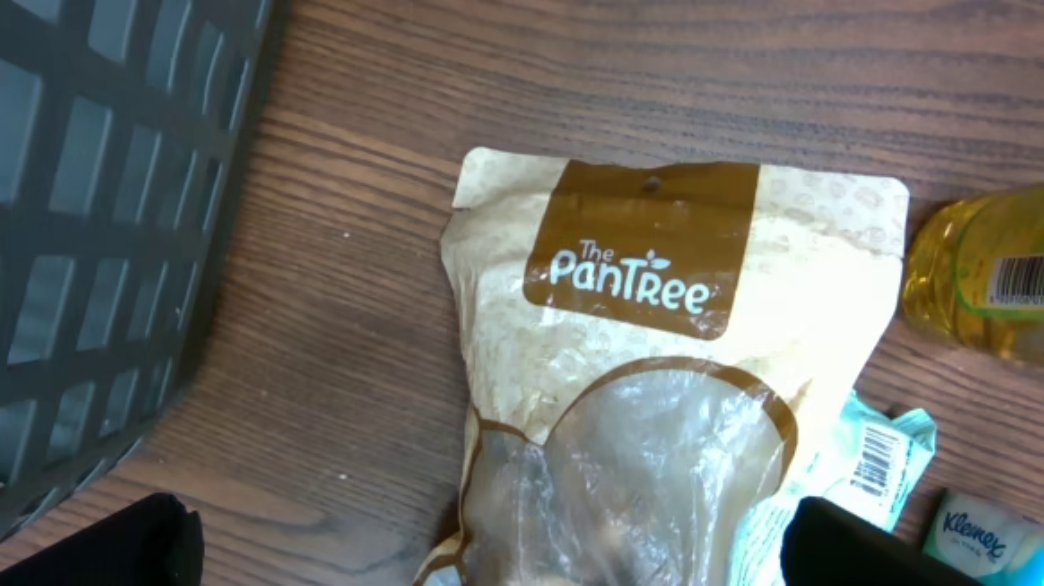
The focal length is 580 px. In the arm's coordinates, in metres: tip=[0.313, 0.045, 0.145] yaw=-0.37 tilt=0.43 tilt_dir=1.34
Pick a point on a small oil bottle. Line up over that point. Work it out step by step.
Small oil bottle: at (974, 285)
Where the gripper would land: (491, 410)
Error right in the picture ≈ 0.167 m
Error up in the picture ≈ 0.045 m
Picture right, in the arm's axes = (cos(yaw), sin(yaw)) = (cos(-0.37), sin(-0.37)) = (0.932, -0.362)
Picture up, in the arm's axes = (-sin(yaw), cos(yaw)) = (0.362, 0.932)
Move = error right × picture right + error up × picture up = 0.167 × (0.932, -0.362) + 0.045 × (0.362, 0.932) = (0.172, -0.019) m
New position = tip + move = (0.313, 0.045) + (0.172, -0.019) = (0.485, 0.026) m
Distance to move = √(0.172² + (-0.019)²) = 0.173 m
Lined up to begin with (within 0.02 m)? 0.173 ≥ 0.02, so no
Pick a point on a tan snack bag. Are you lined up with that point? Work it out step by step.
Tan snack bag: at (675, 289)
Where the gripper would land: (491, 410)
Error right in the picture ≈ 0.061 m
Error up in the picture ≈ 0.043 m
Picture right, in the arm's axes = (cos(yaw), sin(yaw)) = (cos(-0.37), sin(-0.37)) = (0.932, -0.362)
Picture up, in the arm's axes = (-sin(yaw), cos(yaw)) = (0.362, 0.932)
Move = error right × picture right + error up × picture up = 0.061 × (0.932, -0.362) + 0.043 × (0.362, 0.932) = (0.072, 0.018) m
New position = tip + move = (0.313, 0.045) + (0.072, 0.018) = (0.385, 0.063) m
Distance to move = √(0.072² + 0.018²) = 0.074 m
Lined up (within 0.02 m)? 0.074 ≥ 0.02, so no
